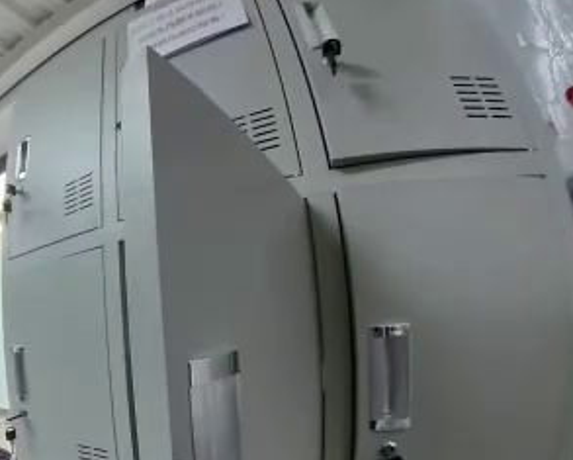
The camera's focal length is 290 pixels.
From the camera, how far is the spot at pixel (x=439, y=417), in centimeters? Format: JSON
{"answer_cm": 27.5}
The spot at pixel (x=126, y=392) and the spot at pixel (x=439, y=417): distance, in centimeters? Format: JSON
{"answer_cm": 38.8}
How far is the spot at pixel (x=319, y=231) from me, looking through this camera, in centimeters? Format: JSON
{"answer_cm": 34.8}
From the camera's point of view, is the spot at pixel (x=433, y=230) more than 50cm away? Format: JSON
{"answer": false}
